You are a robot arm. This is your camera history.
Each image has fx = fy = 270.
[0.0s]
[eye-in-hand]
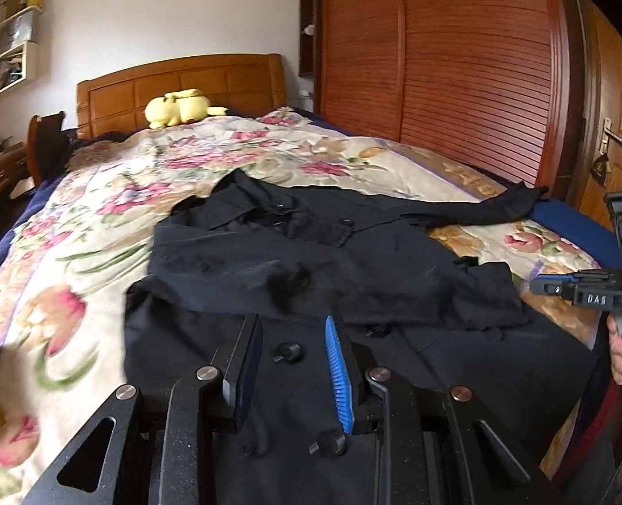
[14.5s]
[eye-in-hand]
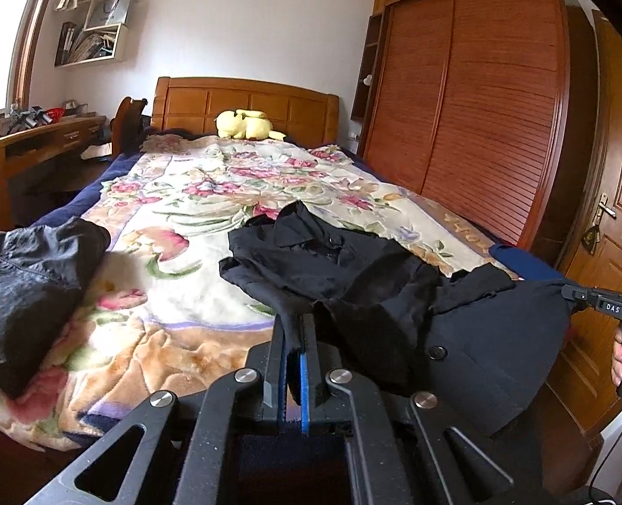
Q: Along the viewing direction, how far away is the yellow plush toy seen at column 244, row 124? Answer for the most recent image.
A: 155.6 cm.
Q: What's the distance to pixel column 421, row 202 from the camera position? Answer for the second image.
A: 97.1 cm.
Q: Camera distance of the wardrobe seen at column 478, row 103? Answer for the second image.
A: 90.1 cm.
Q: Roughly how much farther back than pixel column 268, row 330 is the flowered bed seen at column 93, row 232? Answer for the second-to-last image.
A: 15.9 cm.
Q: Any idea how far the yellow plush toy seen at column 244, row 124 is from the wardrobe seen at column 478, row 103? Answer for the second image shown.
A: 133.7 cm.
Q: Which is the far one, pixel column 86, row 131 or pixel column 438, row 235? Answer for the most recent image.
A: Pixel column 86, row 131.
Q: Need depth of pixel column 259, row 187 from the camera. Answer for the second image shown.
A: 94.0 cm.
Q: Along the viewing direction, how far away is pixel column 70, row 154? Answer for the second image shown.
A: 103.6 cm.
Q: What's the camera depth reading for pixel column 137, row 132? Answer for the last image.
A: 125.7 cm.
